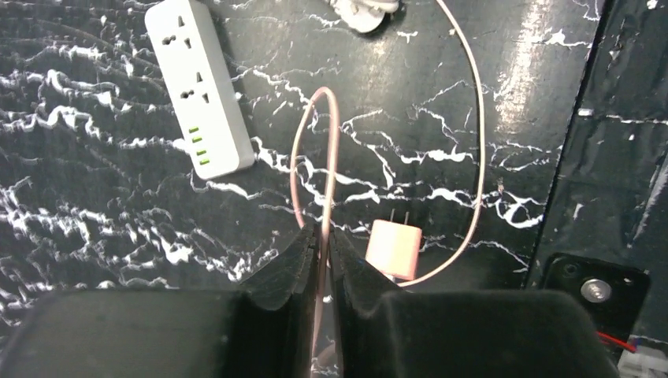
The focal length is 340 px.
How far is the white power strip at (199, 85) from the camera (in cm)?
31.3
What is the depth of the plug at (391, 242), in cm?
28.4
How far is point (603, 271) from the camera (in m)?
0.27
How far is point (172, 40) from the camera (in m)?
0.30
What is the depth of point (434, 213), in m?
0.30
